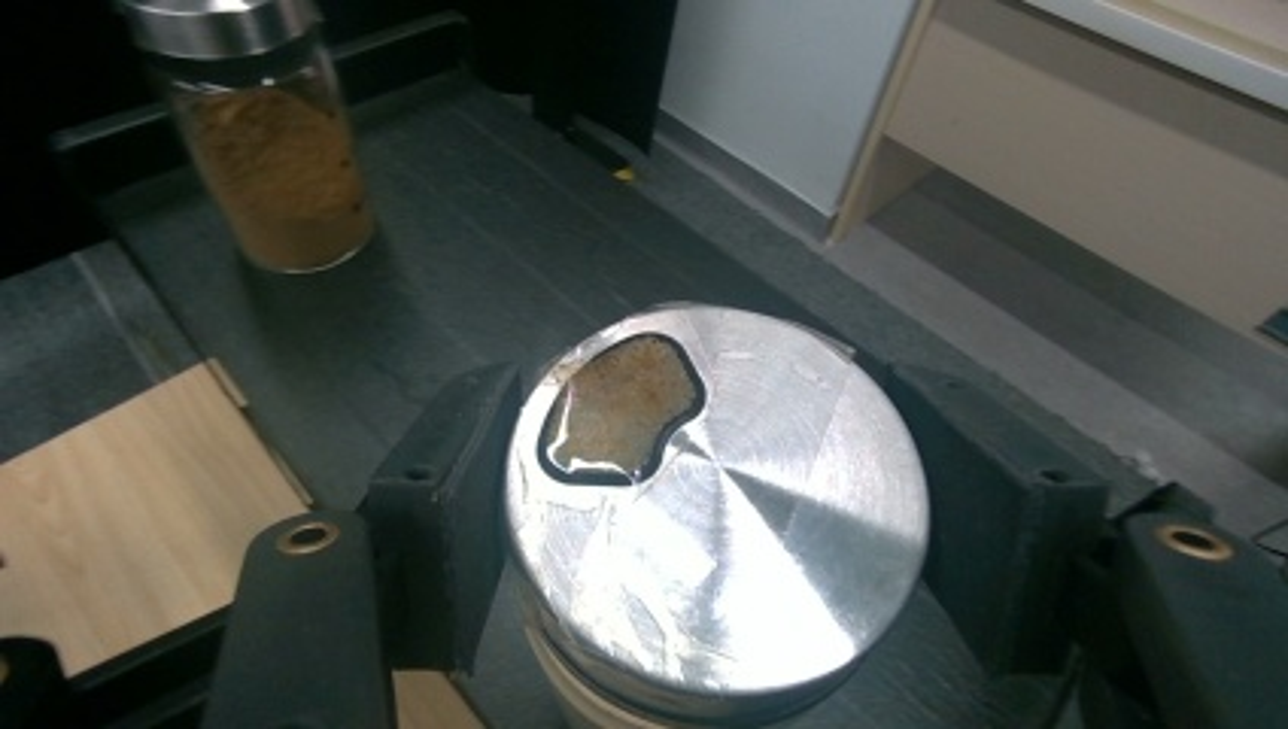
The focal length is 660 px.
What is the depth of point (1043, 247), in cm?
188.2
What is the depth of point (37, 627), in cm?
55.4
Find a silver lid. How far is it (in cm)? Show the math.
Pixel: (721, 569)
Endpoints: (508, 511), (928, 511)
Size in pixels = 928 - 508 = 420 px
Physical size: about 5.2 cm
Depth = focal length * physical size / size in pixels = 660 * 5.2 / 420 = 8.2 cm
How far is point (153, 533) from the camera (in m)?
0.610
